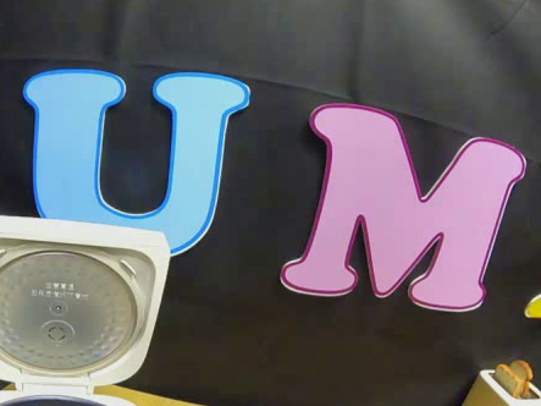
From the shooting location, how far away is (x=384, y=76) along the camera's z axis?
0.529 meters

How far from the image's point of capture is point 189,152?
1.742ft

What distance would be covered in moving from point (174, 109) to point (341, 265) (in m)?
0.350

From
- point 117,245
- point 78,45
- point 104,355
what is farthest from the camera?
point 78,45

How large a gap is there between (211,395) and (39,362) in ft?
1.169

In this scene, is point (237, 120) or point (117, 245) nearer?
point (117, 245)

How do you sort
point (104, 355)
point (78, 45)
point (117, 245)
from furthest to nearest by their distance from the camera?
point (78, 45) → point (104, 355) → point (117, 245)

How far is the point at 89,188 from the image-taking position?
52.8cm

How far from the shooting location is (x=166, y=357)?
611 mm

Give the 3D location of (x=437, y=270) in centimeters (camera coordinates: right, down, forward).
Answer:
(27.6, 11.1, 58.3)

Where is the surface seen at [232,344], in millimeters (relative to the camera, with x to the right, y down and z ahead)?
(-54, 263, 607)

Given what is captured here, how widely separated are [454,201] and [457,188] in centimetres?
2.1

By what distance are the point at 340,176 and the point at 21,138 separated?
1.586ft

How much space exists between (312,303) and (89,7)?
625 millimetres

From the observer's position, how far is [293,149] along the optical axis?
54.1cm

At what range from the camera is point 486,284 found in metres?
0.595

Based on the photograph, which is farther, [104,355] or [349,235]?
[349,235]

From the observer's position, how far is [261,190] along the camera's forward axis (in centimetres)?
55.0

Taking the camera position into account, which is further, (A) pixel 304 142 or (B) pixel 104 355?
(A) pixel 304 142

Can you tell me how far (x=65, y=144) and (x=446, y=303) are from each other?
26.46 inches

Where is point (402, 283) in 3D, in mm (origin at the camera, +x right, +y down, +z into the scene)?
(216, 134, 588)

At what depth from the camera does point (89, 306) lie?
1.334 feet

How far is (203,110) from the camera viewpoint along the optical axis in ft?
1.711
